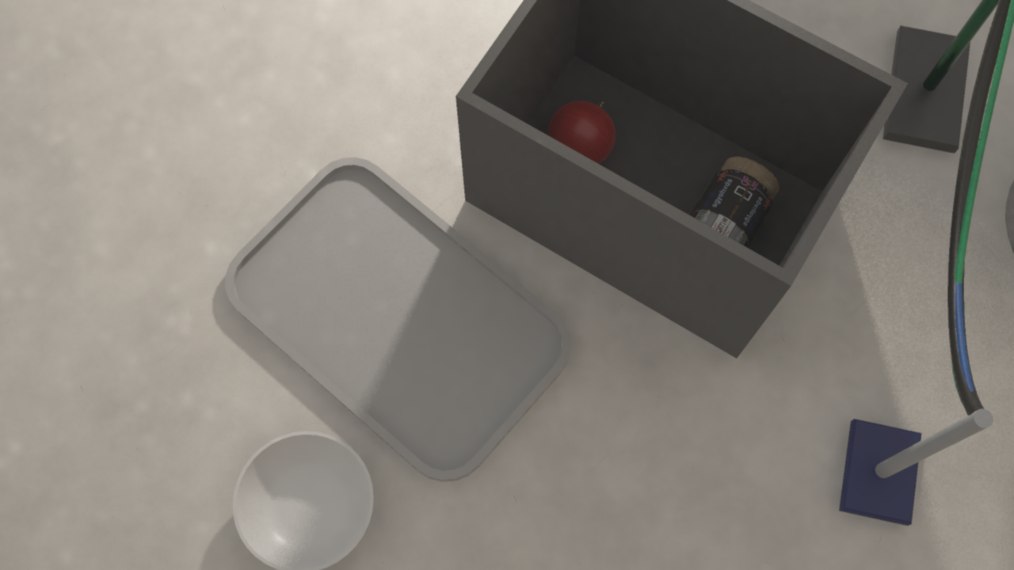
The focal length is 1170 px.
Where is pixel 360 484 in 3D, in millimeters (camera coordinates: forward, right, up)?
(1035, -130, -176)

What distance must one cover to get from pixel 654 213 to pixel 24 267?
0.614m

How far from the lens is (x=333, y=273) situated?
3.650 feet

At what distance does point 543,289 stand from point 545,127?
0.551 feet

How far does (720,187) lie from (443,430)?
0.339 metres

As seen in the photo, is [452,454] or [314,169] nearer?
[452,454]

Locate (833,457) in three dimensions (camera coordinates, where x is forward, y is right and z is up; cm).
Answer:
(106.1, 29.6, -15.7)

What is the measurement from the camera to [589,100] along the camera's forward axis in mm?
1169

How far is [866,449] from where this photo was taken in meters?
1.049

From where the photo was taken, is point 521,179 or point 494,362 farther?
point 494,362

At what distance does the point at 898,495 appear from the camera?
1.036 metres

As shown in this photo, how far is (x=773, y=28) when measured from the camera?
954mm

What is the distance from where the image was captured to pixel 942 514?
3.430 feet

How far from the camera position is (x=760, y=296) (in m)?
0.932

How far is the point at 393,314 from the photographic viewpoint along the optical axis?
110.0cm

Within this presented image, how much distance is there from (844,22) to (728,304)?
392 mm

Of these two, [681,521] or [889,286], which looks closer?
[681,521]
